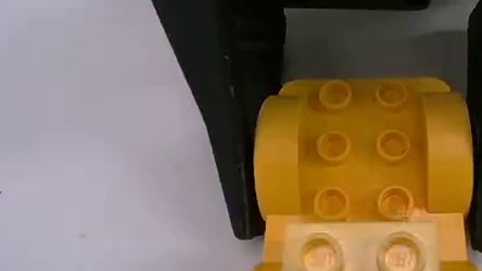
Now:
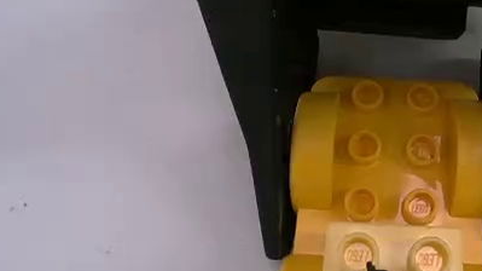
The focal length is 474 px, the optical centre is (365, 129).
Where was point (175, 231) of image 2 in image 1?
[155, 220]
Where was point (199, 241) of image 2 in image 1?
[179, 228]
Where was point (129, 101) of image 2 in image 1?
[110, 95]
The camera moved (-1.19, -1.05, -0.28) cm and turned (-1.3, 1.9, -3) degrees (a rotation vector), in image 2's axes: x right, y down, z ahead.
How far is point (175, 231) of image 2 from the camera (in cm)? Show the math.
In image 1: (155, 220)
Lens distortion: small
Corrected for the turn = (155, 220) rotated by (1.3, -1.9, 3) degrees = (132, 199)
Shift in x = 132 - 175 = -43 px
Pixels from centre = 132 - 365 = -233 px
Depth = (focal length · move right - pixels from centre · move ahead) / shift = (474 · (-1.19) - (-233) · (-0.28)) / (-43) = (-564.06 - 65.24) / (-43) = -629.3 / (-43) = 14.6 cm
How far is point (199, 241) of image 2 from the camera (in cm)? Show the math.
In image 1: (179, 228)
Lens distortion: small
Corrected for the turn = (179, 228) rotated by (1.3, -1.9, 3) degrees = (157, 208)
Shift in x = 157 - 199 = -42 px
Pixels from centre = 157 - 365 = -208 px
Depth = (focal length · move right - pixels from centre · move ahead) / shift = (474 · (-1.19) - (-208) · (-0.28)) / (-42) = (-564.06 - 58.24) / (-42) = -622.3 / (-42) = 14.8 cm
